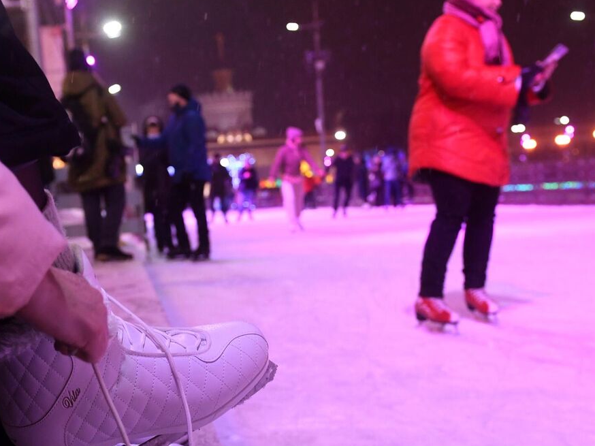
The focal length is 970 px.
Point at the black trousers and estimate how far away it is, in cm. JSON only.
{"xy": [448, 226], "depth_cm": 471.3}
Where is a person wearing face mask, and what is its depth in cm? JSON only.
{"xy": [465, 131], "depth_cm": 463.8}
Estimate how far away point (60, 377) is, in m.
1.82
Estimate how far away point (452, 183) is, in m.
4.68
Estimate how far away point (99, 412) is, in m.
1.86
